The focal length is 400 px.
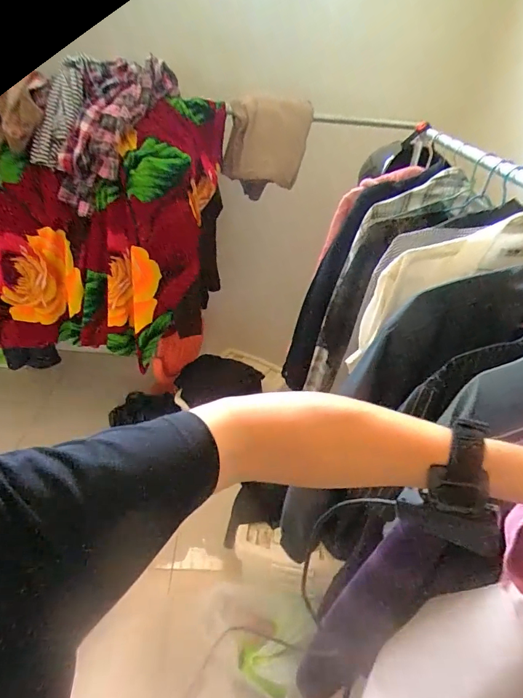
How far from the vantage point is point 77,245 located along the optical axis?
146.8cm

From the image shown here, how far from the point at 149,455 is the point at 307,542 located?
31.36 inches

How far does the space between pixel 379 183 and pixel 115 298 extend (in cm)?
98.6

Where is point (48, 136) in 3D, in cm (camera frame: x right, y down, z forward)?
(-71.5, -71.3, 135.5)

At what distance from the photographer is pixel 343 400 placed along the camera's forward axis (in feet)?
0.98

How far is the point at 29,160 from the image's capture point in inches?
55.29

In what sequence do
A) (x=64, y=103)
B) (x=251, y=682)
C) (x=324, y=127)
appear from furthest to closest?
(x=324, y=127)
(x=64, y=103)
(x=251, y=682)

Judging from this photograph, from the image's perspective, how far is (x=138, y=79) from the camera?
155.5 cm

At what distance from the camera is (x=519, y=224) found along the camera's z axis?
68.1 cm

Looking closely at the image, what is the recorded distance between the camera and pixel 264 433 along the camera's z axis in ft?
0.95

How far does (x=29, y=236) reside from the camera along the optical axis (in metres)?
1.45

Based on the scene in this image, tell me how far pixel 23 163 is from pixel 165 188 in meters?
0.50

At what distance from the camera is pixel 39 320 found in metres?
1.61

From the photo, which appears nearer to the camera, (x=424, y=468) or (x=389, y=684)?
(x=424, y=468)

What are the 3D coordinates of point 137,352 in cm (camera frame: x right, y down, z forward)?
(-48.6, 1.3, 158.5)

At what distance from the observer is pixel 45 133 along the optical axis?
1.35m

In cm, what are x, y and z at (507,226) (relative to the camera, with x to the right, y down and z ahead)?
(41.5, -20.6, 68.3)

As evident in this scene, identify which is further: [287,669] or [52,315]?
[52,315]

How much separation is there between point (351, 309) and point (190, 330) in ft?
3.11

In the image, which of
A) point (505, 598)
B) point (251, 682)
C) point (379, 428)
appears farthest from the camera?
point (251, 682)

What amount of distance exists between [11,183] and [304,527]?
4.836 ft

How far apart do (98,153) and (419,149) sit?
102.8cm

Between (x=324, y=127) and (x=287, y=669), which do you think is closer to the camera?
(x=287, y=669)
